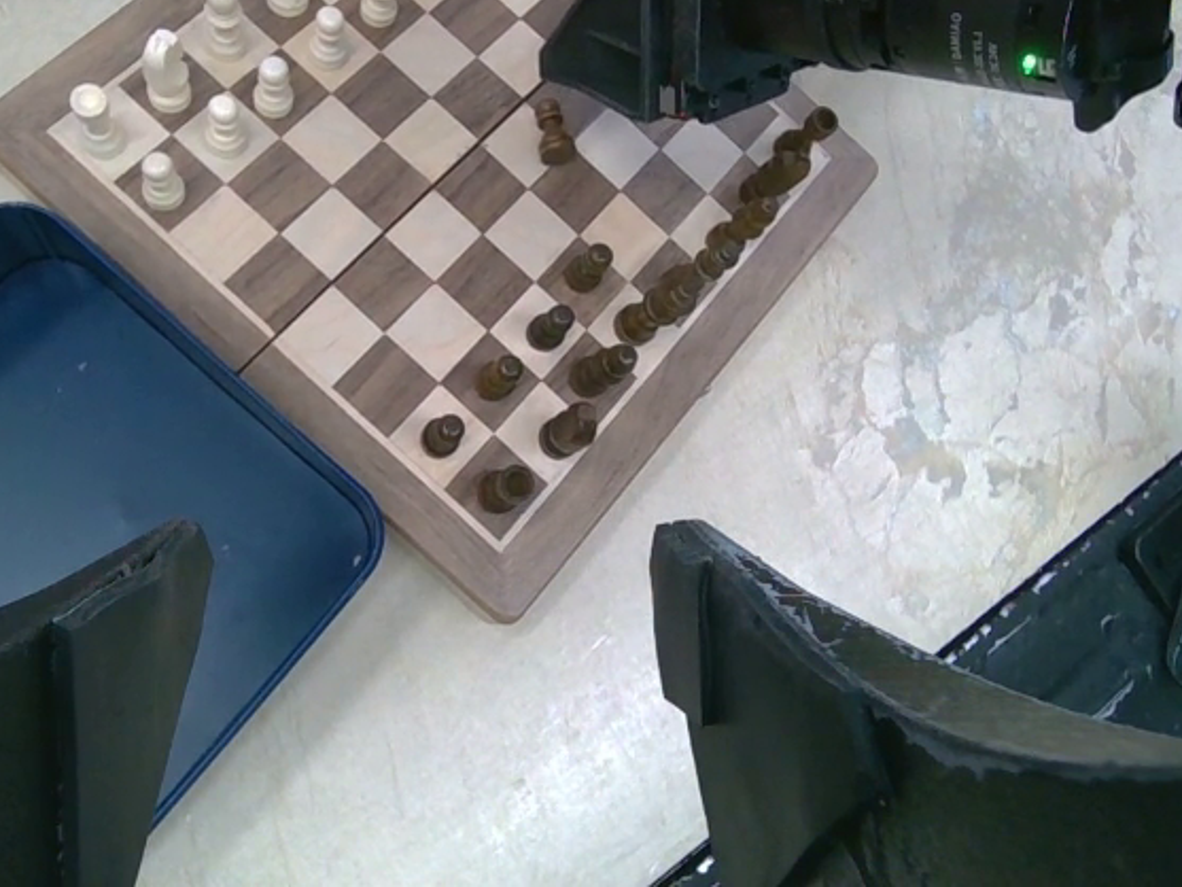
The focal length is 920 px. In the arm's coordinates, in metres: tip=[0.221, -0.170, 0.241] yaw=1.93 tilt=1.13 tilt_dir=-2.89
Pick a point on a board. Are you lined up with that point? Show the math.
Board: at (359, 251)
Going straight down, the gripper lands at: (352, 602)
Error right in the image ≈ -0.002 m
Error up in the image ≈ 0.141 m
Image right, in the arm's axes = (cos(yaw), sin(yaw)) = (cos(1.93), sin(1.93)) = (-0.352, 0.936)
Image up, in the arm's axes = (-sin(yaw), cos(yaw)) = (-0.936, -0.352)
Move = error right * image right + error up * image up = -0.002 * (-0.352, 0.936) + 0.141 * (-0.936, -0.352) = (-0.131, -0.052) m
New position = tip + move = (0.221, -0.170) + (-0.131, -0.052) = (0.090, -0.222) m
Distance to move = sqrt((-0.131)^2 + (-0.052)^2) = 0.141 m
Lined up (within 0.02 m)? 0.141 >= 0.02, so no
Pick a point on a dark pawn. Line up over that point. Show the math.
Dark pawn: at (565, 436)
Going straight down, the gripper lands at: (352, 602)
Error right in the image ≈ 0.078 m
Error up in the image ≈ 0.064 m
Image right, in the arm's axes = (cos(yaw), sin(yaw)) = (cos(1.93), sin(1.93)) = (-0.352, 0.936)
Image up, in the arm's axes = (-sin(yaw), cos(yaw)) = (-0.936, -0.352)
Move = error right * image right + error up * image up = 0.078 * (-0.352, 0.936) + 0.064 * (-0.936, -0.352) = (-0.087, 0.050) m
New position = tip + move = (0.221, -0.170) + (-0.087, 0.050) = (0.134, -0.120) m
Distance to move = sqrt((-0.087)^2 + 0.050^2) = 0.100 m
Lined up already (within 0.02 m)? 0.100 >= 0.02, so no
